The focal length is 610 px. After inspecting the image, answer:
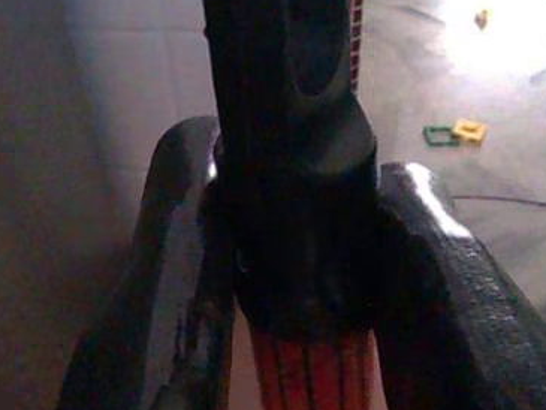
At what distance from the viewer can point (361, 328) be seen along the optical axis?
0.093 m

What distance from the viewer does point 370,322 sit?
9.4cm

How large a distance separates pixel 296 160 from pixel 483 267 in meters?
0.025

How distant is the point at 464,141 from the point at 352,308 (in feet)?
4.594

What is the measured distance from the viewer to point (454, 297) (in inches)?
2.67

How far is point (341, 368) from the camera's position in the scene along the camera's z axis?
3.79 inches

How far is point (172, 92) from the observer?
84.4 cm

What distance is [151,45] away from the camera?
80.2 cm

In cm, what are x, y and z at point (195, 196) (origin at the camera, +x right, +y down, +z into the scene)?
(-1.0, -0.1, 8.0)

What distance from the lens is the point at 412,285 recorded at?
7.5 centimetres

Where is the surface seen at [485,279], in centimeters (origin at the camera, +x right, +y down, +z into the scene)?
(2.4, 0.8, 7.0)

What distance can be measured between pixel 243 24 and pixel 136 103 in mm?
832

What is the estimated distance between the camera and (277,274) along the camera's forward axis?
0.278 ft

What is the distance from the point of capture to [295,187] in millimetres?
74

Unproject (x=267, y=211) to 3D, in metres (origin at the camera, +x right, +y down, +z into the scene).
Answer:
(-0.001, 0.001, 0.078)

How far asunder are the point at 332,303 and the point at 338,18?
4.0 cm
